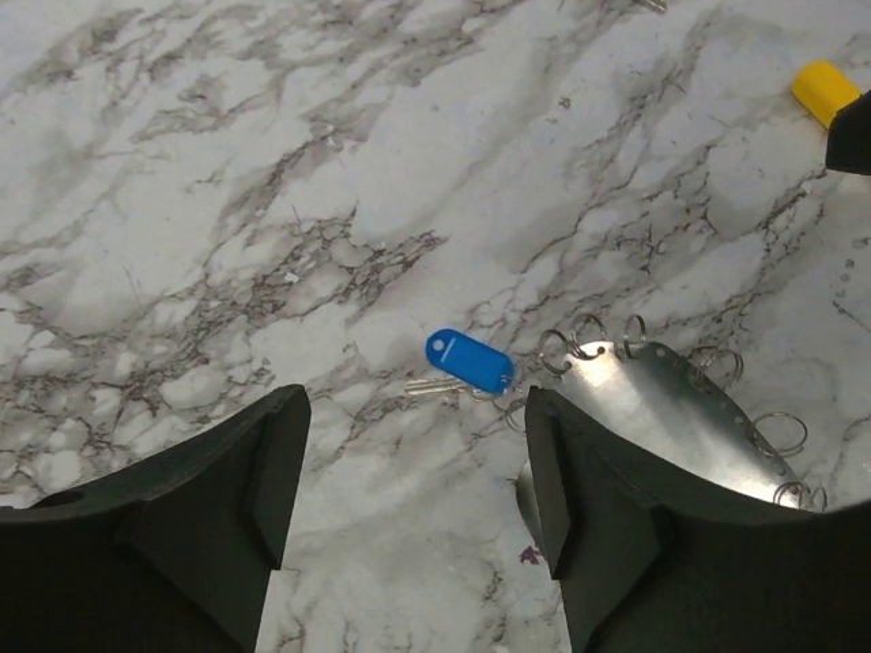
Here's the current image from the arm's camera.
Measured across, the blue-headed key at (457,354) comes to 0.021 m.
Taking its longest dimension, the blue-headed key at (457,354) measures about 0.049 m.
The estimated depth of the blue-headed key at (457,354) from the camera is 0.279 m.
